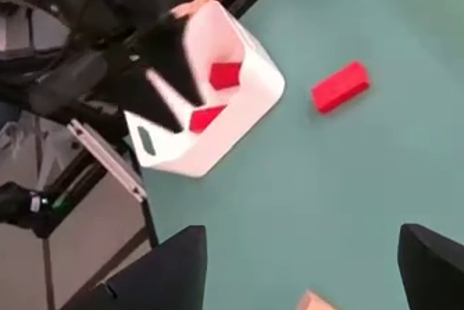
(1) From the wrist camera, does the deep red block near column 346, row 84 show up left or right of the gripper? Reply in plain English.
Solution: The deep red block near column 346, row 84 lies to the gripper's right.
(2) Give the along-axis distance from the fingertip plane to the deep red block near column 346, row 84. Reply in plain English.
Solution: Along the tool axis, the deep red block near column 346, row 84 sits beyond the tool tip by 380 millimeters.
